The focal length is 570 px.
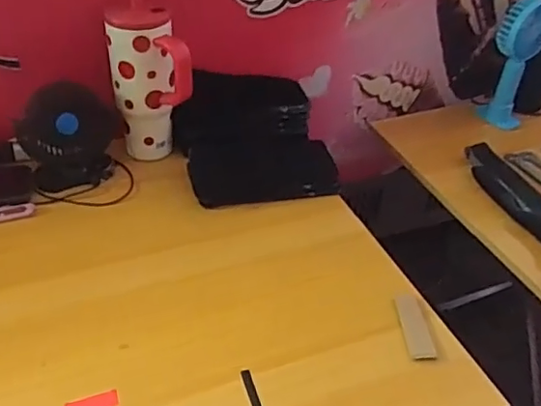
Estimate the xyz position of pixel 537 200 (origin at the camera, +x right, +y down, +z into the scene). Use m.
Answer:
(0.389, -0.004, 0.842)

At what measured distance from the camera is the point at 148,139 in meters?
0.825

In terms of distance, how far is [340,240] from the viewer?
0.673m

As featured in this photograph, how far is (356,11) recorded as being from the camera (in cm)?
91.2

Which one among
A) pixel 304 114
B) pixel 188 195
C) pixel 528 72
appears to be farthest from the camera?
pixel 528 72

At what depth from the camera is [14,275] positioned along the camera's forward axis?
0.620m

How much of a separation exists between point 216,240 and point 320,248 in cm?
12.5

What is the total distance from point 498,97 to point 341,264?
21.88 inches

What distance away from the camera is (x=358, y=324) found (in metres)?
0.626

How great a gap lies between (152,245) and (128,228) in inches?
1.61

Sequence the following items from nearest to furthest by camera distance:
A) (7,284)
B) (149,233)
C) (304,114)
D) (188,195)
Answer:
1. (7,284)
2. (149,233)
3. (188,195)
4. (304,114)

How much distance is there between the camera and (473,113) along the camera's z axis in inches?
41.98

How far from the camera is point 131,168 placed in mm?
835

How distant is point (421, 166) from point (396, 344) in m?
0.411

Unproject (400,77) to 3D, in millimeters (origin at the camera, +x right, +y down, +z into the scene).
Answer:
(236, -227, 1041)

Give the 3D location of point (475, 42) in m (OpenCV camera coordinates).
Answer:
(0.372, -0.292, 1.044)

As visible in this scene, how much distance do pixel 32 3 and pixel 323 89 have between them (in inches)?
18.88

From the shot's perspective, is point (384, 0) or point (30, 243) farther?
point (384, 0)

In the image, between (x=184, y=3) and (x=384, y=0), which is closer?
(x=184, y=3)

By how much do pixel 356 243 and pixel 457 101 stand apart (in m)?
0.545

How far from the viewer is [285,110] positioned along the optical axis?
2.900 ft

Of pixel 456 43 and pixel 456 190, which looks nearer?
pixel 456 190

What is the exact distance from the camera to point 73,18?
77.1 centimetres
